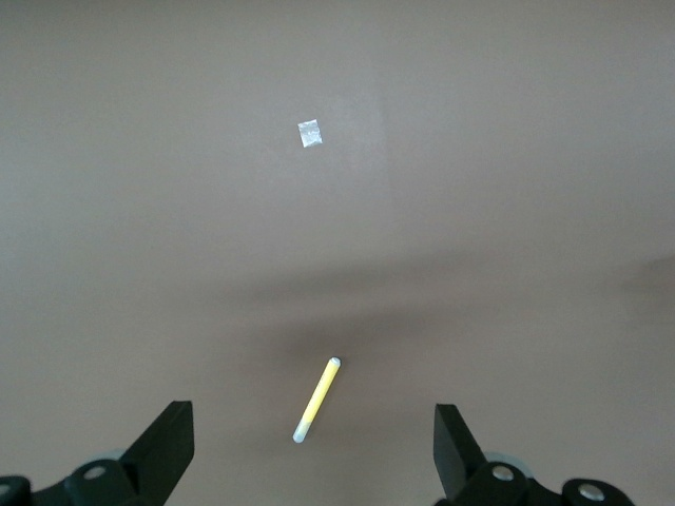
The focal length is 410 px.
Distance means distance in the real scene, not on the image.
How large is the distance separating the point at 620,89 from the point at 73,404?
0.831 metres

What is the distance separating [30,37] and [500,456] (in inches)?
31.07

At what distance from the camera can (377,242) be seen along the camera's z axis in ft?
1.735

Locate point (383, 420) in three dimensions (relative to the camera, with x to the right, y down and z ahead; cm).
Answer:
(5.9, 22.7, 57.0)

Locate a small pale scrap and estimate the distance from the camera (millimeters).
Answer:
[310,135], 507 millimeters

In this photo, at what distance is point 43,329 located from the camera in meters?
0.550

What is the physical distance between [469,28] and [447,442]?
1.648 feet

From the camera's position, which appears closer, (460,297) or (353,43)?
(353,43)

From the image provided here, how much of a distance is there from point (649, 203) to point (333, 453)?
21.15 inches

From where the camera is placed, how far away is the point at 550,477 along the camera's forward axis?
0.584 metres

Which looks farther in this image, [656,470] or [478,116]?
[656,470]

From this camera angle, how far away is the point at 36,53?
49.1 cm

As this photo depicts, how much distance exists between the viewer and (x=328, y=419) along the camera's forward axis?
22.43 inches

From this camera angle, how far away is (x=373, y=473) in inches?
22.98

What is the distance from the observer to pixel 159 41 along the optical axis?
1.605 feet

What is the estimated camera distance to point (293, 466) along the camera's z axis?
582 millimetres

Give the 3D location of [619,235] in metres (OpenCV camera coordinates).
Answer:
(0.362, -0.029, 0.526)
